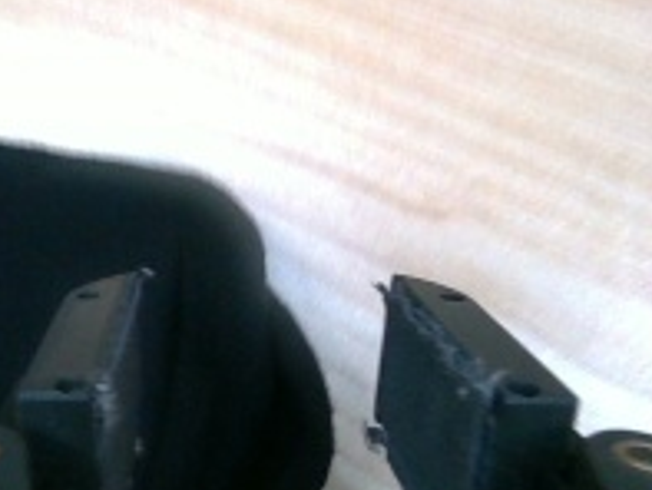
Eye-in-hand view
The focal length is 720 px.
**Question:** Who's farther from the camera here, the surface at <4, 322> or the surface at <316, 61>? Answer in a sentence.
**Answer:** The surface at <316, 61> is the farther one.

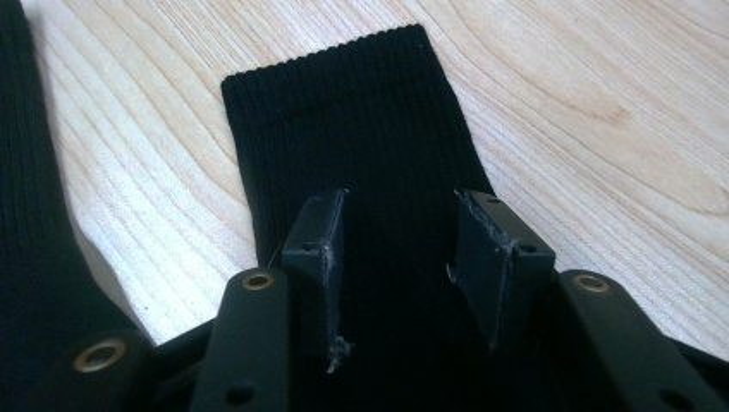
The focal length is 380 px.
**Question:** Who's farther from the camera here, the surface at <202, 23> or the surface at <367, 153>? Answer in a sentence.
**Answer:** The surface at <202, 23> is the farther one.

